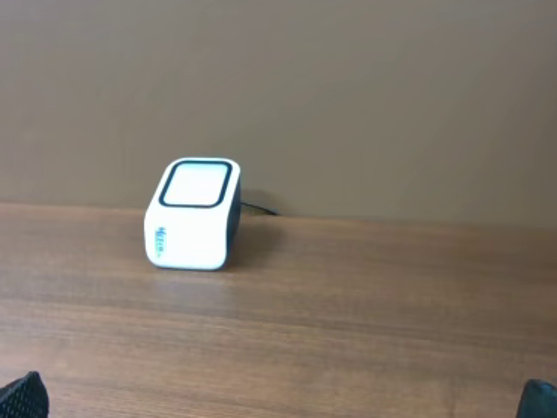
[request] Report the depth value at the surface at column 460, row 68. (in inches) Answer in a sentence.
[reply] The estimated depth of the surface at column 460, row 68 from the camera is 21.4 in.
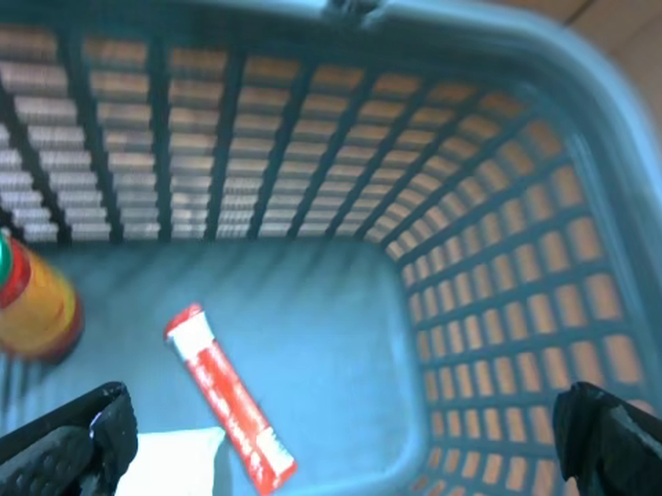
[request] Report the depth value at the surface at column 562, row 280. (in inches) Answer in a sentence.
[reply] The estimated depth of the surface at column 562, row 280 from the camera is 10.7 in.
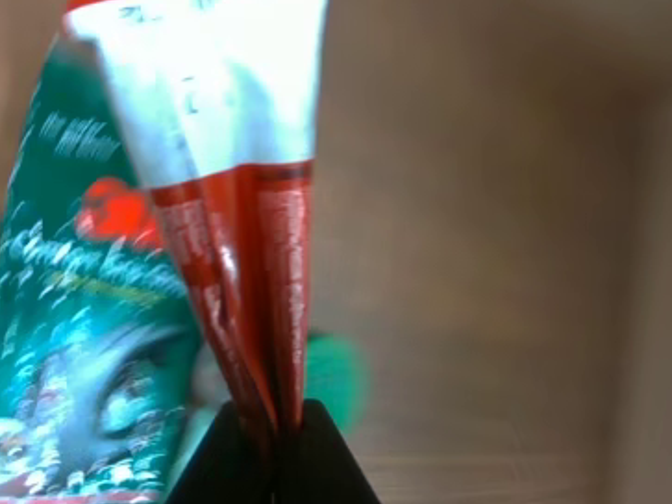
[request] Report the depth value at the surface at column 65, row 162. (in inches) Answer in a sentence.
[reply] The estimated depth of the surface at column 65, row 162 from the camera is 12.1 in.
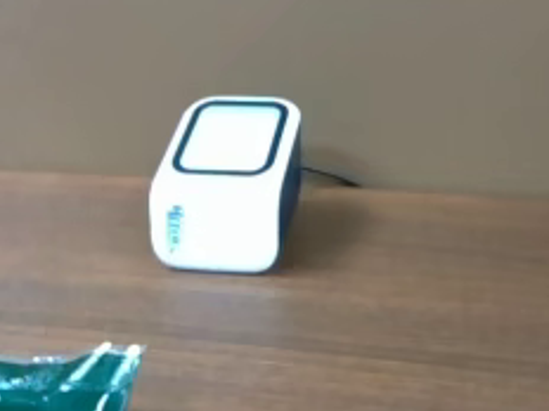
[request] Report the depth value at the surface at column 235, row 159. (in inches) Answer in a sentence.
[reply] The estimated depth of the surface at column 235, row 159 from the camera is 21.1 in.
